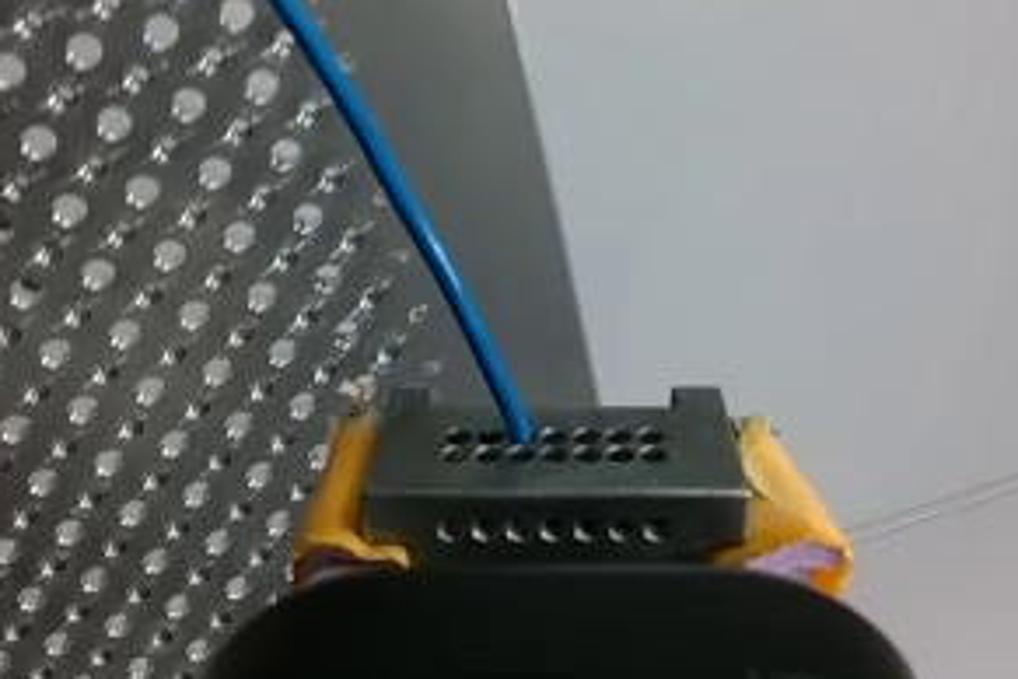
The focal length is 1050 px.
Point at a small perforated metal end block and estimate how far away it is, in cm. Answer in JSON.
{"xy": [620, 491], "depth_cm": 10.9}
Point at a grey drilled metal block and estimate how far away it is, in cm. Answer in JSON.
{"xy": [106, 278], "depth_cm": 30.0}
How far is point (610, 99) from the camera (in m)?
0.986
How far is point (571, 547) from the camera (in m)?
0.111
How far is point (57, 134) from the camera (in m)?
0.281
